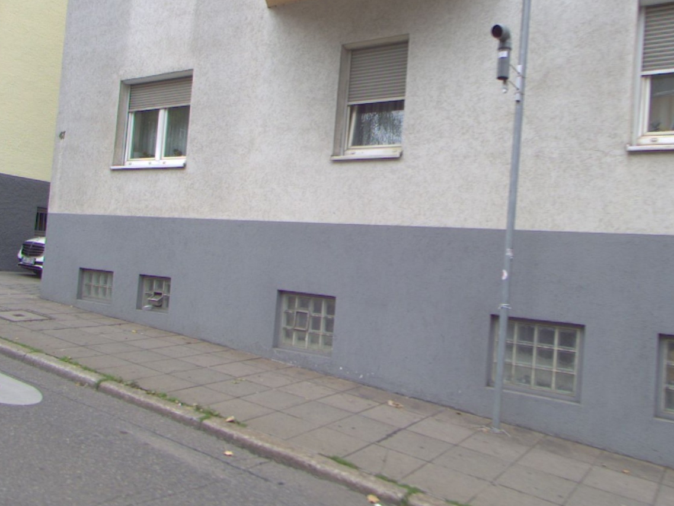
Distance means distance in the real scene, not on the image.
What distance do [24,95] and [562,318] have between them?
1350 cm

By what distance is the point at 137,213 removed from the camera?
9.03 m

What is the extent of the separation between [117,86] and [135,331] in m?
3.83

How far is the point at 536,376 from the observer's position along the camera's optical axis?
5.57 meters

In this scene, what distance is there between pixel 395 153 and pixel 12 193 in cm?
1089

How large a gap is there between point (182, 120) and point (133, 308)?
113 inches

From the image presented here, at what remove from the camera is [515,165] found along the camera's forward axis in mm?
5427

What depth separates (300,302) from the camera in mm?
7316

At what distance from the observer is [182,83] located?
8.90m

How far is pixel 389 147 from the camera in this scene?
679cm

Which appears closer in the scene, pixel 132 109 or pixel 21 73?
pixel 132 109

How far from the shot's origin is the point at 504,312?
17.8 feet

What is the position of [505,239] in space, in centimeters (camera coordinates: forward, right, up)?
(576, 170, 12)

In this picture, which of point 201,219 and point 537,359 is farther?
point 201,219

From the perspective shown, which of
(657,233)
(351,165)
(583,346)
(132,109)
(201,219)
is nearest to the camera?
(657,233)

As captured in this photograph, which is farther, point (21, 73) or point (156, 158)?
point (21, 73)

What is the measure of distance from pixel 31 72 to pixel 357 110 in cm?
1051

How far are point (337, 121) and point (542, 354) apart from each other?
3.49m

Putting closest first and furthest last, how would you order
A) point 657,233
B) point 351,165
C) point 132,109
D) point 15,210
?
1. point 657,233
2. point 351,165
3. point 132,109
4. point 15,210

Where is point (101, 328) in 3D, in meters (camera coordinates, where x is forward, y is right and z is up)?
(8.44, -3.29, -1.01)

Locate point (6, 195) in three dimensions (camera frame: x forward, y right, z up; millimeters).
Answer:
(13873, -7503, 1264)

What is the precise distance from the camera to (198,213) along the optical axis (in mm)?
8304

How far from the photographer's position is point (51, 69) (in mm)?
14650
